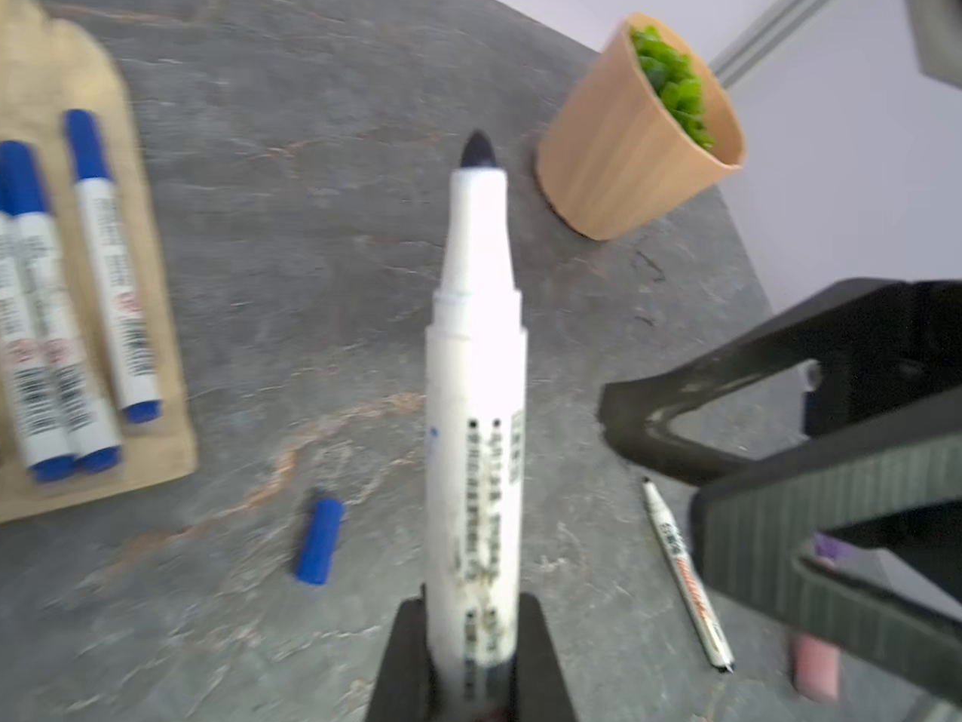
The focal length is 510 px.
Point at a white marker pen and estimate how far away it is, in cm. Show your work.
Position in the image: (475, 332)
Opposite edges: (425, 466), (522, 467)
Size in the image = √((522 − 425)² + (467 − 466)²) = 97 px
Physical size ≈ 1.3 cm
Distance = focal length × physical size ÷ size in the image = 510 × 1.3 ÷ 97 = 6.8 cm
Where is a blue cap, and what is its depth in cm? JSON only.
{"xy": [314, 564], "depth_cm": 22.4}
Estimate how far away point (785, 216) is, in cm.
64.9
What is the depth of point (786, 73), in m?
0.664
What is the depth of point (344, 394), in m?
0.275
